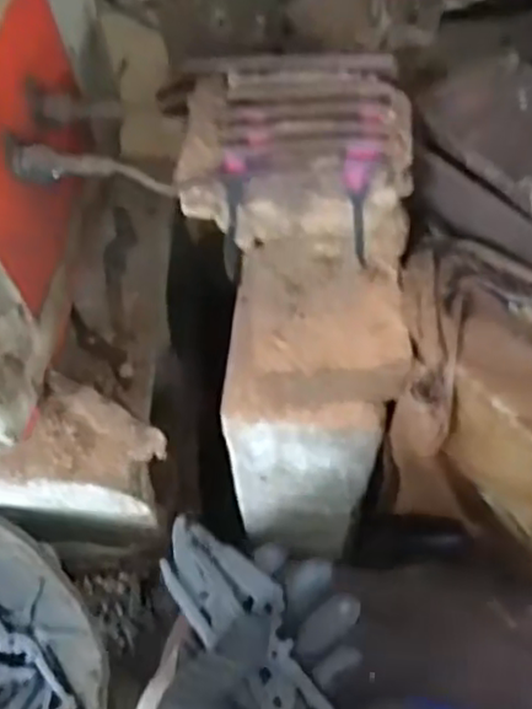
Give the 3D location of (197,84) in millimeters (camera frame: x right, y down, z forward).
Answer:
(-53, -209, 597)

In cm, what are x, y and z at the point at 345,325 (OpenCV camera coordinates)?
(5.8, -2.1, 54.2)

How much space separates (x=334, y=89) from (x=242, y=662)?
0.420 meters

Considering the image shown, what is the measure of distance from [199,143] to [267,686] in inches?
14.38

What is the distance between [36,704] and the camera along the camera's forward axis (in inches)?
29.33

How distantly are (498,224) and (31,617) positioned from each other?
58.9 cm

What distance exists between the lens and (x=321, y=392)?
541 millimetres

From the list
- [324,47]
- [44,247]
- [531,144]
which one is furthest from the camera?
[324,47]

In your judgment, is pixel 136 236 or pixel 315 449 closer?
pixel 315 449

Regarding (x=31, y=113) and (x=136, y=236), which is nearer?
(x=31, y=113)

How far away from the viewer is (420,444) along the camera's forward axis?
52.8 cm

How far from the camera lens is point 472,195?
575 millimetres

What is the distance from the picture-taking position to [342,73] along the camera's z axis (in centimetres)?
59.5

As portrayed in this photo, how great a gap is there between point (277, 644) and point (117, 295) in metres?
0.419

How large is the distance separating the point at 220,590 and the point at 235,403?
0.563 feet

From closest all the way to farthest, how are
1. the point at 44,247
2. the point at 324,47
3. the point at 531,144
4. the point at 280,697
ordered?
1. the point at 280,697
2. the point at 531,144
3. the point at 44,247
4. the point at 324,47

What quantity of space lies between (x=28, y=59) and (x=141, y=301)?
0.249 metres

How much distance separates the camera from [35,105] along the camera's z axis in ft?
1.911

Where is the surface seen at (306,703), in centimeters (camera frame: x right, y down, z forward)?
(2.3, 19.9, 41.7)

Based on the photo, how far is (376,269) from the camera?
1.840ft

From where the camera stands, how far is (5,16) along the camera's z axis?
0.533m

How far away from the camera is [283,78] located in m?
0.594

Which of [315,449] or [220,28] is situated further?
[220,28]
